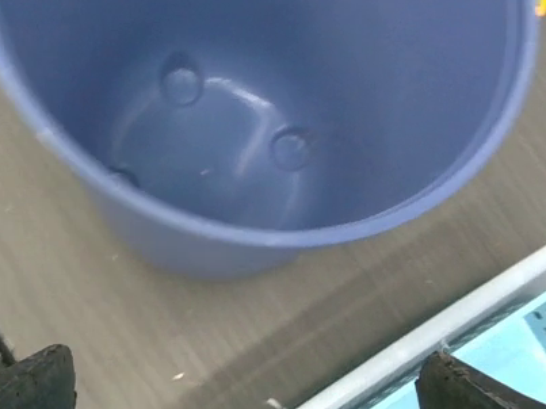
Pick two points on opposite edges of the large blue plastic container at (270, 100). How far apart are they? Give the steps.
Actual span ≈ 20.0 cm
Opposite edges: (26, 118), (514, 118)
Span in pixels = 514 − 26 = 488 px
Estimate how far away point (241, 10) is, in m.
0.440
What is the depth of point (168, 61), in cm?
49.3
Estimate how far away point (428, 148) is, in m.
0.313
